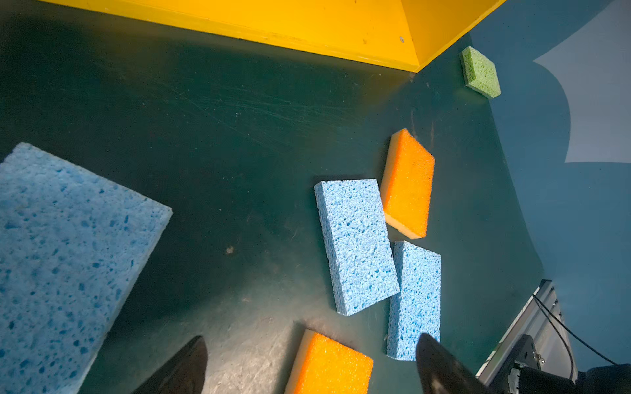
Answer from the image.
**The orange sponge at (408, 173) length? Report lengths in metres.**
0.118

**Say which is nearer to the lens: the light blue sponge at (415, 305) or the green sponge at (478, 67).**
light blue sponge

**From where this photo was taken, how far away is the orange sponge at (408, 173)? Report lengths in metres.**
0.273

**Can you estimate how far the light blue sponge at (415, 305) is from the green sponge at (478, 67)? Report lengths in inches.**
18.5

